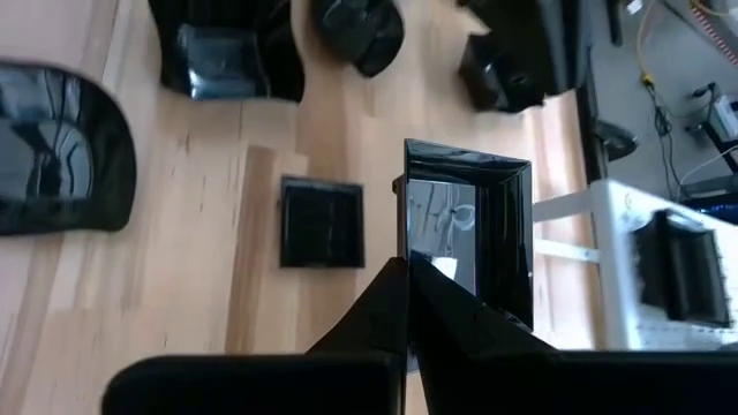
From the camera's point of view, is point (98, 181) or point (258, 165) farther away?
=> point (258, 165)
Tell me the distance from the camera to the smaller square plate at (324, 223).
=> approximately 26.7 cm
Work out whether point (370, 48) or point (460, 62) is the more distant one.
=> point (460, 62)
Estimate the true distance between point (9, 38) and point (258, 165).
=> approximately 15.0 cm
